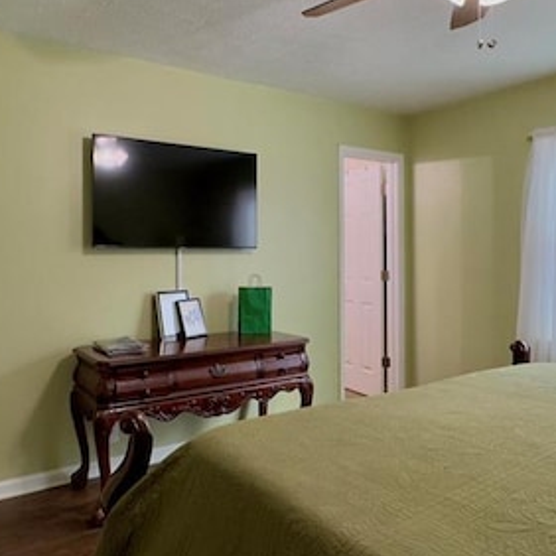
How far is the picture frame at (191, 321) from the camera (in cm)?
342.8
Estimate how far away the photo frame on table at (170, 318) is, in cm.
335.5
